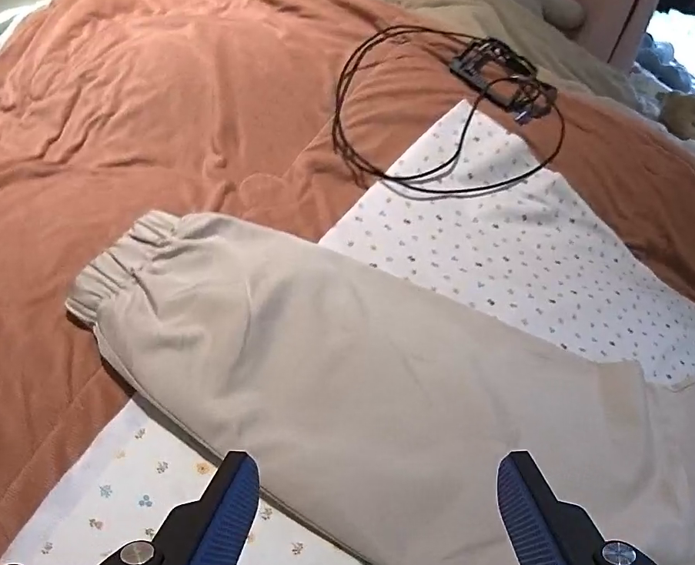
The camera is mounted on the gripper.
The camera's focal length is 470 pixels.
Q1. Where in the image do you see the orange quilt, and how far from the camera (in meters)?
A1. (78, 125), 0.397 m

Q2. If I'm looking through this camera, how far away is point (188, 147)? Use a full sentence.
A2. The z-distance from the camera to point (188, 147) is 0.416 m.

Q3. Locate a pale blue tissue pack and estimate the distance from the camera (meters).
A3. I can't find the pale blue tissue pack in this picture.

